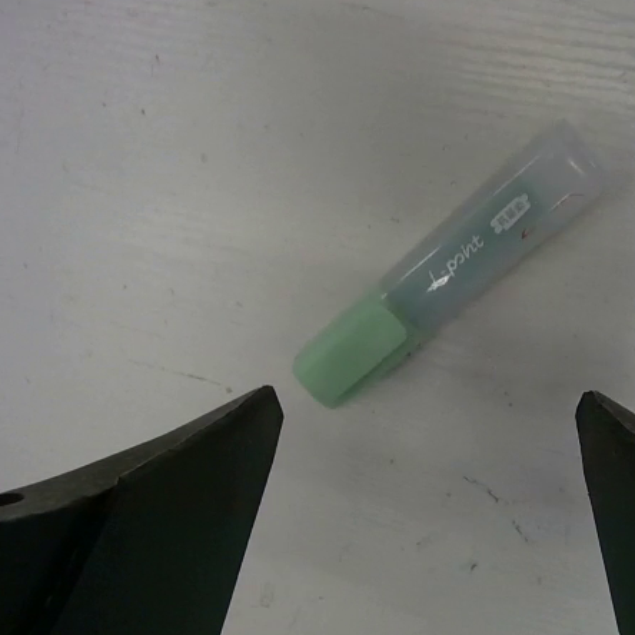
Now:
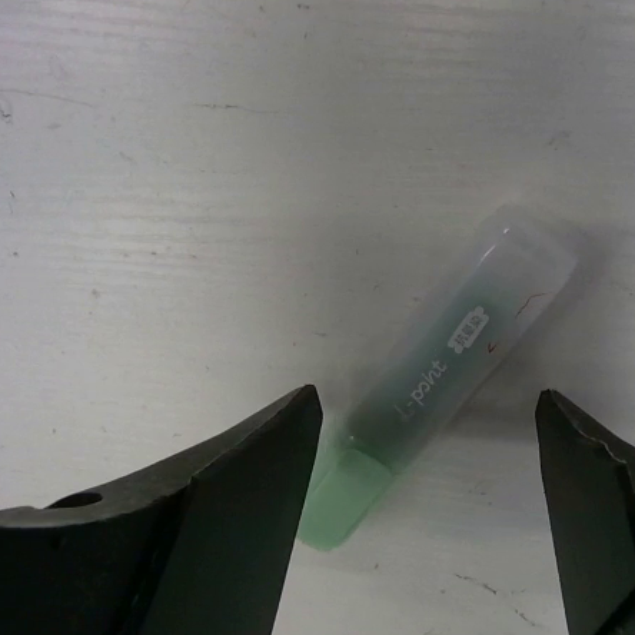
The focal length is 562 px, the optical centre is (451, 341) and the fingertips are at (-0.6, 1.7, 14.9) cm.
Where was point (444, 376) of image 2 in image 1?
[480, 253]
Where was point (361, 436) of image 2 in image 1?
[390, 296]
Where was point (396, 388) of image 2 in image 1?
[433, 256]
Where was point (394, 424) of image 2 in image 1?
[424, 289]
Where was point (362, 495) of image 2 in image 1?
[375, 350]
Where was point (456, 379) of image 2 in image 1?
[490, 258]
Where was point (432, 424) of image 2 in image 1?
[463, 300]
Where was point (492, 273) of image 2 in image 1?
[539, 172]
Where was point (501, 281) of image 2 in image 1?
[546, 176]
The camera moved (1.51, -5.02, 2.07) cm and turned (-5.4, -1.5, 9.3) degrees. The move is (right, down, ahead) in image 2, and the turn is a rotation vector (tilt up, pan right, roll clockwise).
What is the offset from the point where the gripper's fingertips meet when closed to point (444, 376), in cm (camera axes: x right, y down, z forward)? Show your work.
Same point in image 1: (480, 253)
Lens distortion: small
Without the rotation = (480, 253) rotated by (5.4, 1.5, -9.3) degrees = (476, 193)
Shift in y = 193 - 376 = -183 px
Pixels from centre = 193 - 341 = -148 px
Depth = (focal length * move down - pixels from centre * move ahead) / shift = (562 * (-5.02) - (-148) * 2.07) / (-183) = (-2821.24 - (-306.36)) / (-183) = -2514.88 / (-183) = 13.7 cm
Right of the camera = (x - centre x) * depth / focal length = (444 - 451) * 13.7 / 562 = -0.2 cm
Down from the camera = (y - centre y) * depth / focal length = (376 - 341) * 13.7 / 562 = 0.9 cm
Offset = (right, down, depth) - fingertips = (-0.2, 0.9, 13.7) - (-0.6, 1.7, 14.9) = (0.4, -0.8, -1.2) cm
Between the fingers? maybe
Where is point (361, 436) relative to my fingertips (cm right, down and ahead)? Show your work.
Same point in image 1: (390, 296)
Lens distortion: small
Without the rotation = (390, 296) rotated by (5.4, 1.5, -9.3) degrees = (393, 252)
Shift in y = 252 - 436 = -184 px
Pixels from centre = 252 - 341 = -89 px
Depth = (focal length * move down - pixels from centre * move ahead) / shift = (562 * (-5.02) - (-89) * 2.07) / (-184) = (-2821.24 - (-184.23)) / (-184) = -2637.01 / (-184) = 14.3 cm
Right of the camera = (x - centre x) * depth / focal length = (361 - 451) * 14.3 / 562 = -2.3 cm
Down from the camera = (y - centre y) * depth / focal length = (436 - 341) * 14.3 / 562 = 2.4 cm
Offset = (right, down, depth) - fingertips = (-2.3, 2.4, 14.3) - (-0.6, 1.7, 14.9) = (-1.7, 0.7, -0.6) cm
Between the fingers? yes
